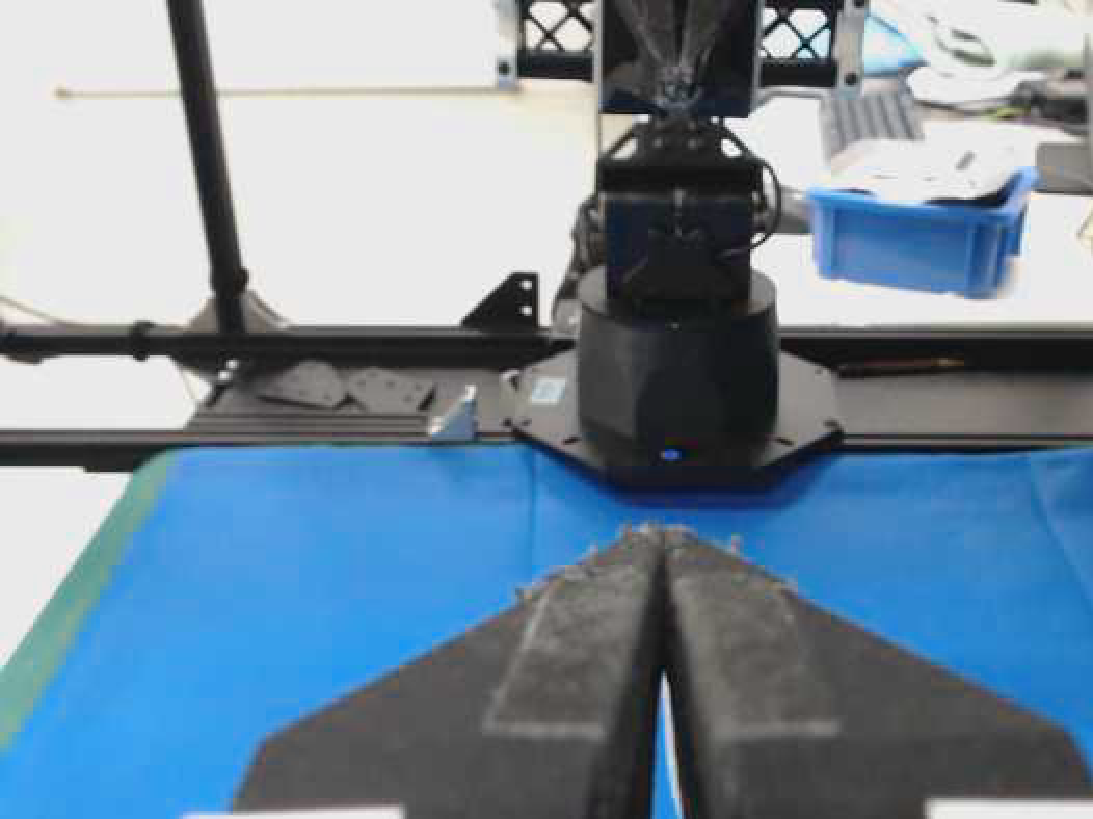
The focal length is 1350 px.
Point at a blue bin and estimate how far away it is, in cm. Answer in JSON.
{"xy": [929, 248], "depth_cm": 108.0}
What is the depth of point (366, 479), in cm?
76.9
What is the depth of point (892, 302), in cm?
106.3
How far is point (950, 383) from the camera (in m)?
0.865
